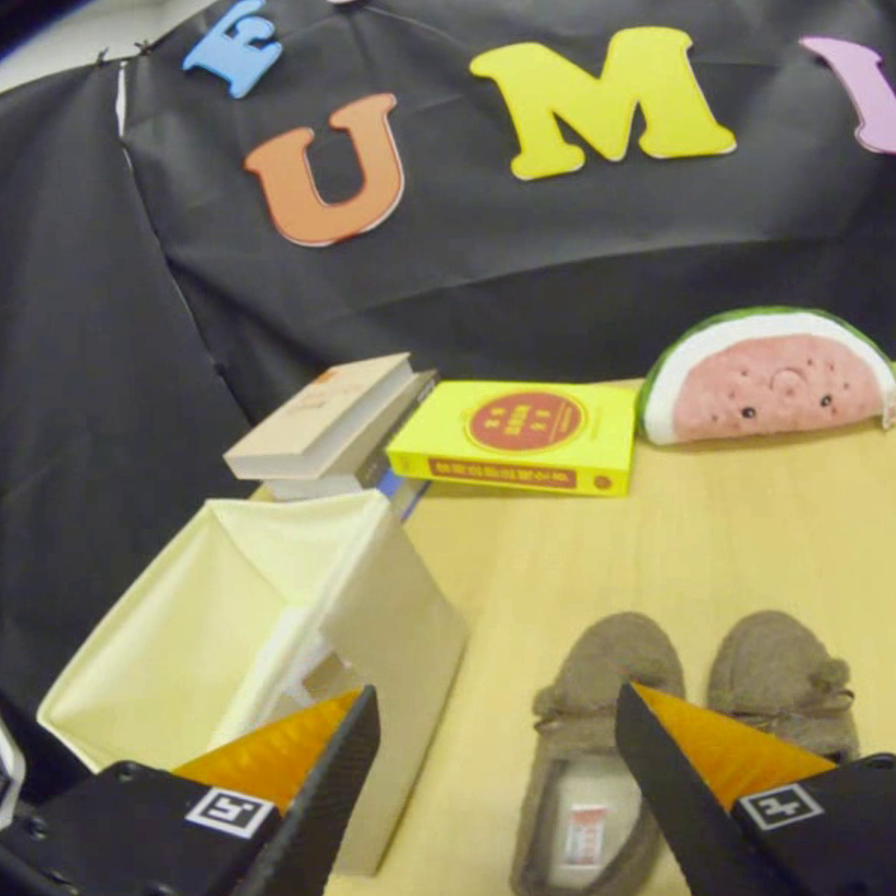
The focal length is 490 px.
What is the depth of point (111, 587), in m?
0.787
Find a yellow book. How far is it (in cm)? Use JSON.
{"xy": [534, 435], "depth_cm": 51.4}
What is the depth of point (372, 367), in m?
0.685
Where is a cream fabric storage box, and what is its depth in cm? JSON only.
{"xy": [319, 632], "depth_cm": 20.0}
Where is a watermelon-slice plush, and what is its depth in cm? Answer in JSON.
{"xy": [775, 372], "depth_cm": 43.5}
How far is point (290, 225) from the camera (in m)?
0.751
